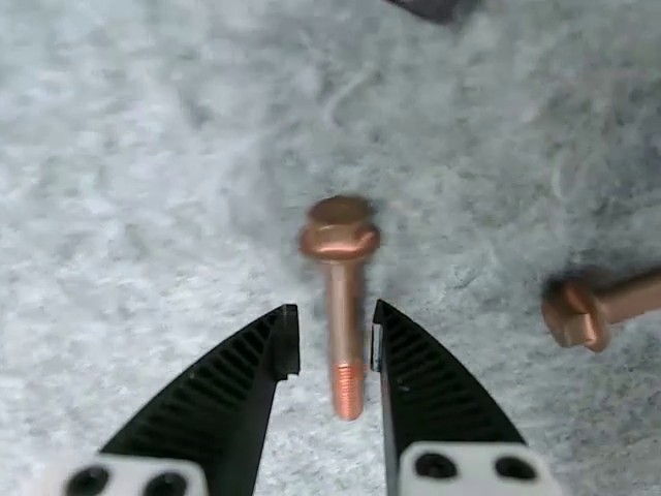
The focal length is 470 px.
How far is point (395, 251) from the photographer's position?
135mm

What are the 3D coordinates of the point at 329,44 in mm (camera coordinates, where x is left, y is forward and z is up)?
(-3, 107, 45)

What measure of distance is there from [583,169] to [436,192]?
0.04 meters

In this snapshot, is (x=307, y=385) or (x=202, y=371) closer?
(x=202, y=371)

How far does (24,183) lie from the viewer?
0.12m

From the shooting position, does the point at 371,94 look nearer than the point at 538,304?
Yes

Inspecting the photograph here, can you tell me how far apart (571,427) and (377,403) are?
0.246ft

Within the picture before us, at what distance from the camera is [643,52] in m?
0.11

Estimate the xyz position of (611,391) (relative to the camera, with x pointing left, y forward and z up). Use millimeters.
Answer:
(-103, 165, -52)

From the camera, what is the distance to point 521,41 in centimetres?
10.9

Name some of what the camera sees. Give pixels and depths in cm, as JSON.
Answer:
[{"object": "worktop", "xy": [156, 155], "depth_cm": 11.8}]

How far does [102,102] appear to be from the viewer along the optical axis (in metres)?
0.11

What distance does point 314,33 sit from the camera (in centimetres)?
10.6

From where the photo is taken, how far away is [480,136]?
0.392 ft

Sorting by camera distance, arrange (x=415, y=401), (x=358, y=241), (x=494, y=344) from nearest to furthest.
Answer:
(x=415, y=401) < (x=358, y=241) < (x=494, y=344)

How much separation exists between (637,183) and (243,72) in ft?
0.35

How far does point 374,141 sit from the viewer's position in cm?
11.9

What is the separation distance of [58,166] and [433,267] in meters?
0.10
